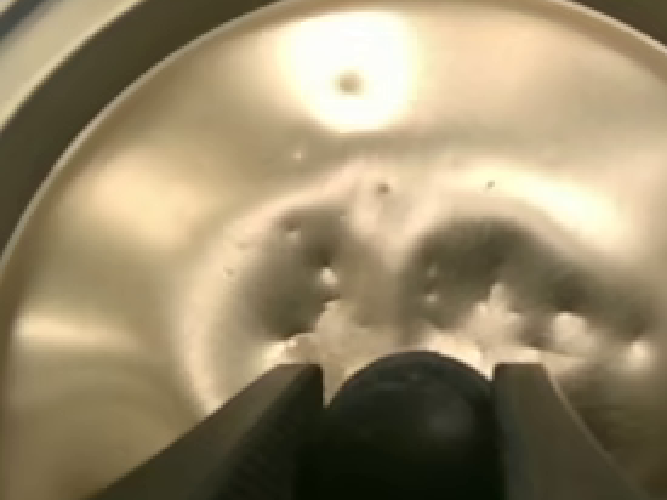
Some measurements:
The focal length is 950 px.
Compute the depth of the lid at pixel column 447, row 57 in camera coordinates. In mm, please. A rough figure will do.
145 mm
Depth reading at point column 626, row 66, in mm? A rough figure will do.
140 mm
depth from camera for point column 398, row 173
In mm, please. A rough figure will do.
146 mm
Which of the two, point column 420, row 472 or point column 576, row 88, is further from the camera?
point column 576, row 88
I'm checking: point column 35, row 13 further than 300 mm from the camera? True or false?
false
